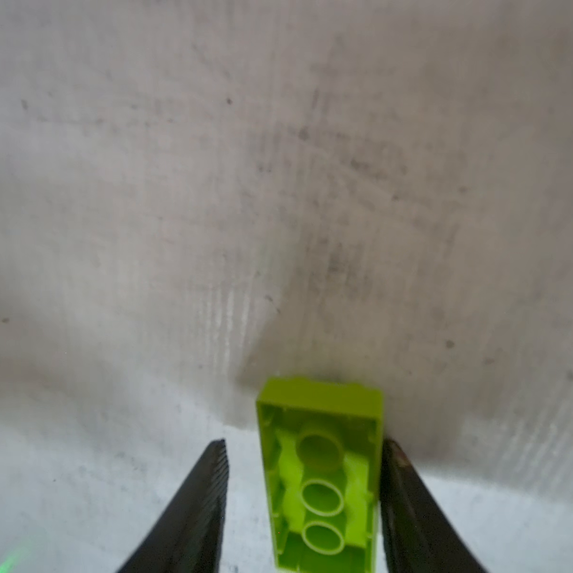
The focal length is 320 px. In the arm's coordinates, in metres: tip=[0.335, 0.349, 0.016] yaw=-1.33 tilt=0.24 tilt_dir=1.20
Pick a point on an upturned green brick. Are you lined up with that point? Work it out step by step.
Upturned green brick: at (321, 496)
Where the gripper would land: (306, 463)
Offset right in the picture ≈ 0.005 m
Offset up in the picture ≈ -0.005 m
Picture right, in the arm's axes = (cos(yaw), sin(yaw)) = (cos(-1.33), sin(-1.33)) = (0.238, -0.971)
Picture up, in the arm's axes = (-sin(yaw), cos(yaw)) = (0.971, 0.238)
Move = offset right · picture right + offset up · picture up = 0.005 · (0.238, -0.971) + (-0.005) · (0.971, 0.238) = (-0.004, -0.006) m
New position = tip + move = (0.335, 0.349) + (-0.004, -0.006) = (0.331, 0.343) m
Distance to move = √((-0.004)² + (-0.006)²) = 0.007 m
Lined up (within 0.02 m)? 0.007 < 0.02, so yes
